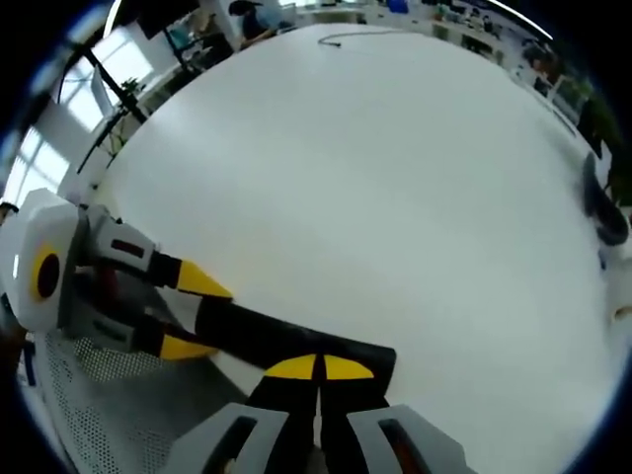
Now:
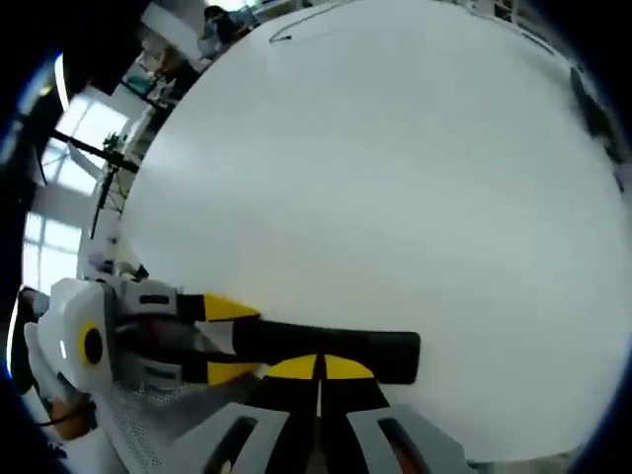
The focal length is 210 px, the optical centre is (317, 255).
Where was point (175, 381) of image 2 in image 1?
[123, 345]
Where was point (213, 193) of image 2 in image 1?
[215, 164]
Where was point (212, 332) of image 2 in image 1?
[175, 303]
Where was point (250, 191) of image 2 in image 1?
[254, 172]
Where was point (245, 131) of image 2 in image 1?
[264, 116]
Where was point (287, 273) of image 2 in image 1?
[272, 262]
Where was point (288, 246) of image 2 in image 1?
[280, 235]
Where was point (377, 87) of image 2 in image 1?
[403, 115]
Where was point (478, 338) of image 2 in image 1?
[448, 365]
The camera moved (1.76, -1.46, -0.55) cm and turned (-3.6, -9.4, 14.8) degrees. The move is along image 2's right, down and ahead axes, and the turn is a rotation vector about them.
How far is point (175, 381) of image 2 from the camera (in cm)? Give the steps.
Match in image 1: (123, 345)
Lens distortion: too large to triangulate
Estimated depth ≈ 11.4 cm
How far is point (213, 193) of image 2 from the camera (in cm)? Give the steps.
Match in image 1: (215, 164)
Lens distortion: too large to triangulate
Estimated depth ≈ 24.3 cm
